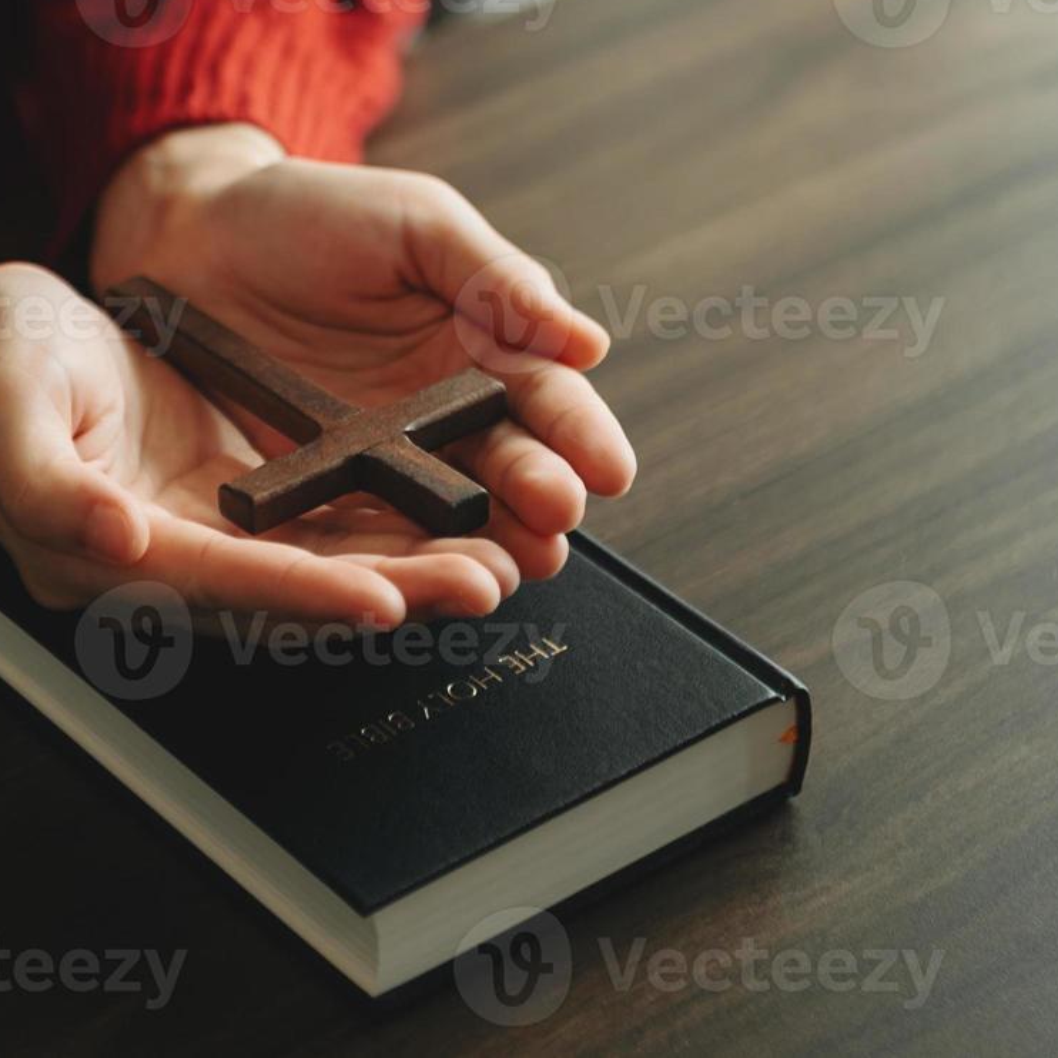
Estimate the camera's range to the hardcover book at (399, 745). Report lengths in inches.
It's 28in away.
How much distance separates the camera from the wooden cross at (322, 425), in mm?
Maybe 768mm.
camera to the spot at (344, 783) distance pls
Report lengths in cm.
About 69cm from the camera.
